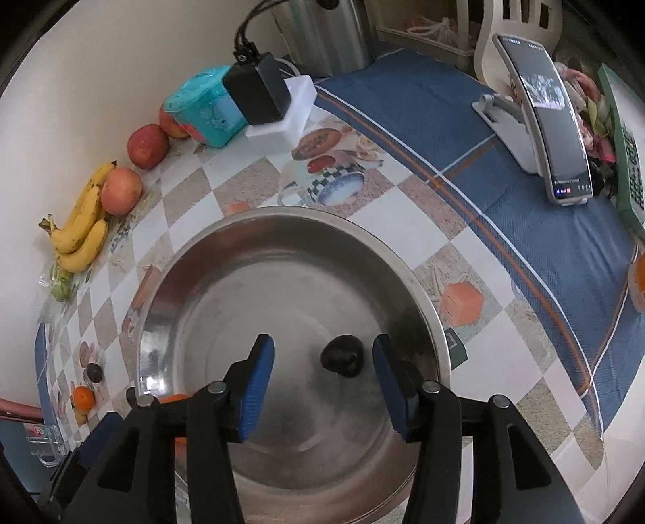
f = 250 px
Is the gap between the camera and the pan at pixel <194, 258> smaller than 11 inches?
yes

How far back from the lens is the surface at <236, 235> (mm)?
177 millimetres

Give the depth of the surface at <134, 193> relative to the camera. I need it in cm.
26.6 centimetres

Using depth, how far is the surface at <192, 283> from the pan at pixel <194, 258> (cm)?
2.3 centimetres

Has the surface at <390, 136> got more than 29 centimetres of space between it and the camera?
no

